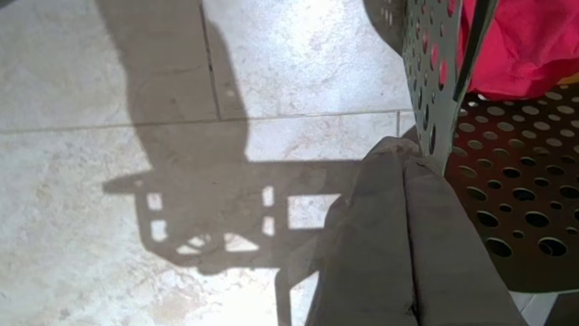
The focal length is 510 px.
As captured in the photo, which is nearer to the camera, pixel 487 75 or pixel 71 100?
pixel 487 75

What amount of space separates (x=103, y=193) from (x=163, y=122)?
0.121m

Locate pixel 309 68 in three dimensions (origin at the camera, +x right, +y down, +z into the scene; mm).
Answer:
(24, -108, 600)

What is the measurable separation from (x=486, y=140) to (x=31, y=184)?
521mm

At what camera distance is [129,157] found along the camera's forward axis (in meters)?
0.637

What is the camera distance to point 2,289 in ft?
2.307

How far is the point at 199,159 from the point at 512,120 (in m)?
0.365

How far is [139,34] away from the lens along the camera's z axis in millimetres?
581

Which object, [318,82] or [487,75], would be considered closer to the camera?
[487,75]

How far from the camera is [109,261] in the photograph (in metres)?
0.705

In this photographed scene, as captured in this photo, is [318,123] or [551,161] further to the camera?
[318,123]

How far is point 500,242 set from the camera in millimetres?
343

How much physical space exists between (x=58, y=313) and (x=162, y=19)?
0.437 metres

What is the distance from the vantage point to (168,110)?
0.616m

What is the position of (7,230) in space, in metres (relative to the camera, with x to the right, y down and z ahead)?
(-0.343, 0.084, 0.667)

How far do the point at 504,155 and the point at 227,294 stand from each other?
0.450 m

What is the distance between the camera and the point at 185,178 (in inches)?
25.66

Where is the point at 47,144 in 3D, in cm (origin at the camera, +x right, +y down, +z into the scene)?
(-27.4, -2.0, 62.5)

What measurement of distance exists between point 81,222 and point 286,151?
0.271m

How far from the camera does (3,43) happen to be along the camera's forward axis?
580 millimetres

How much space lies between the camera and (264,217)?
0.678 m
